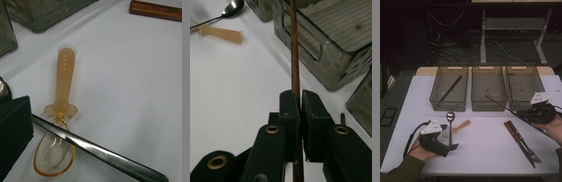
Can you tell how far the amber plastic spoon at pixel (64,79) is from the camera? Tell me briefly.
154 millimetres.

need distance the point at (177,125) to the point at (144,18)
Answer in a sentence.
The distance is about 188 millimetres.

The point at (144,18) vs the point at (51,141): how much deeper into the scene is the first? Answer in a sentence.
The gap is 135 millimetres.

What distance is the point at (4,66) from the camera at? Answer in a sentence.
I'd estimate 176 millimetres.

what depth is the point at (6,44) at
Answer in a sentence.
It's 180 millimetres away.

From where this photo was taken, how far away is the point at (52,122)? Answer in a sentence.
The depth is 141 millimetres.

From the camera, how far is the point at (177,125)? Tell me briefly.
Looks like 146 millimetres.

Estimate the camera's range to the point at (136,44). Answer in a sentence.
That's 217 millimetres.

